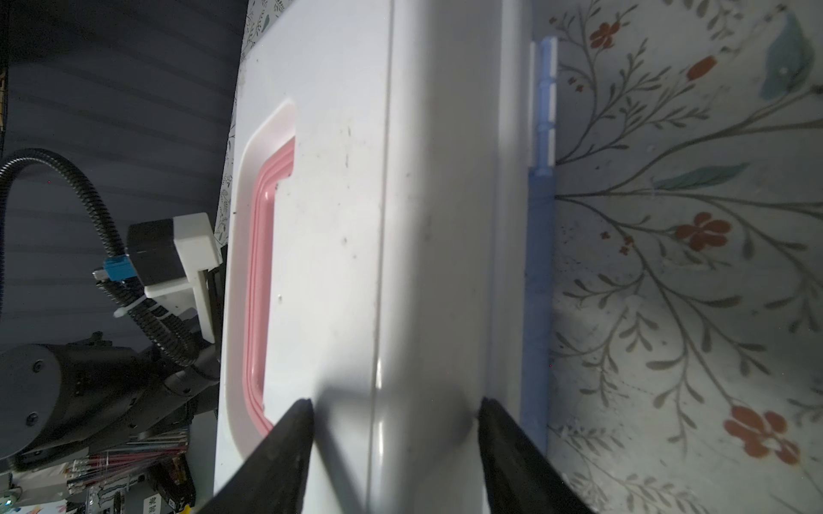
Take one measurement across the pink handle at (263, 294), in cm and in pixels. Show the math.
True span ≈ 12.5 cm
Opposite edges: (253, 422), (275, 152)
Span in pixels = sqrt((275 - 253)^2 + (422 - 152)^2) = 271 px
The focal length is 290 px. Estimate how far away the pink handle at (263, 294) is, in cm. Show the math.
Distance = focal length * true span / span in pixels = 290 * 12.5 / 271 = 13.4 cm
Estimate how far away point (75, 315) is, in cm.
54.4
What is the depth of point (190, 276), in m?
0.20
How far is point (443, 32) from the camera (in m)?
0.08
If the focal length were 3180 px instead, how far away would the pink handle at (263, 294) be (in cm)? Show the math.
Distance = focal length * true span / span in pixels = 3180 * 12.5 / 271 = 146.7 cm
